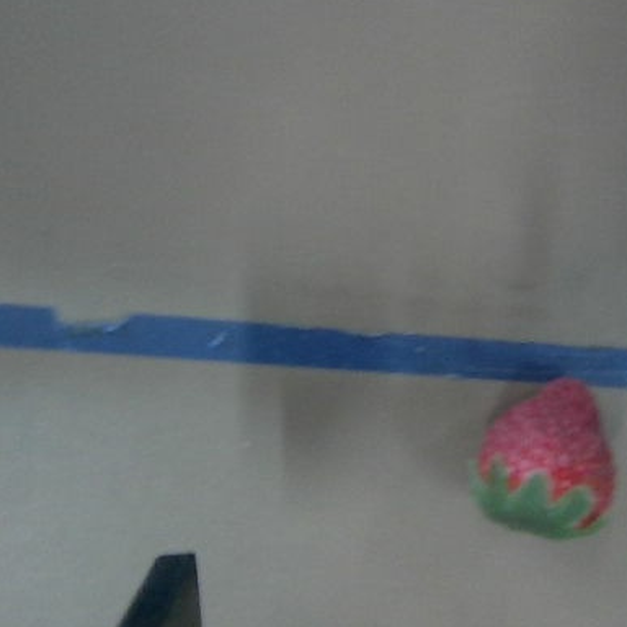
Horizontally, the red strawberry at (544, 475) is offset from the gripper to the right.
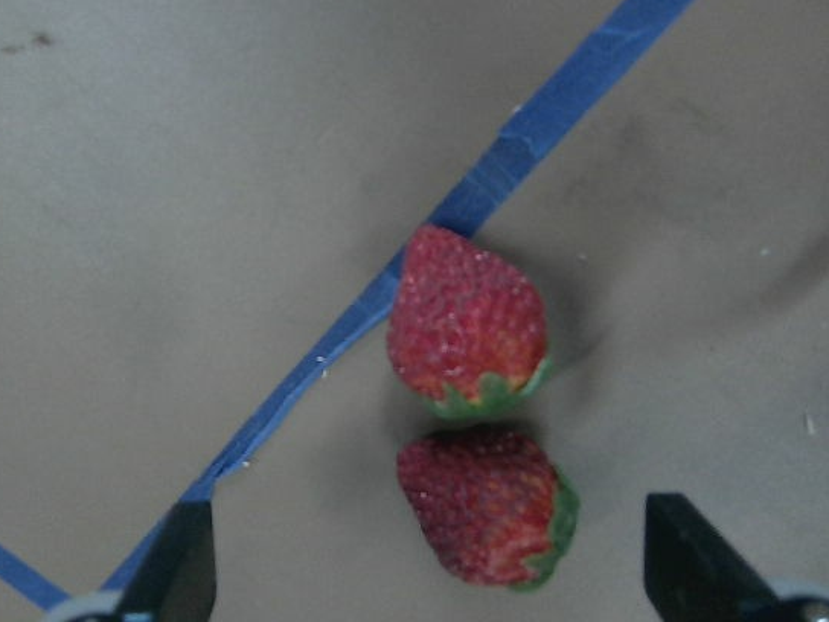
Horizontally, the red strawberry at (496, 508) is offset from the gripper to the right.
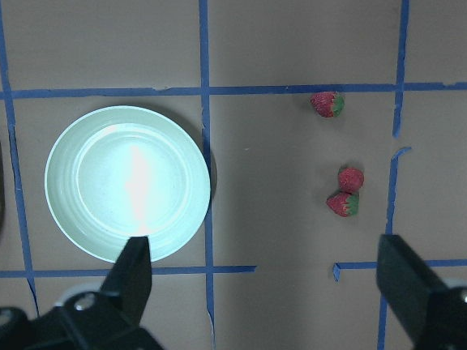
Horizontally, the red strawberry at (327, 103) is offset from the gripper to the right.
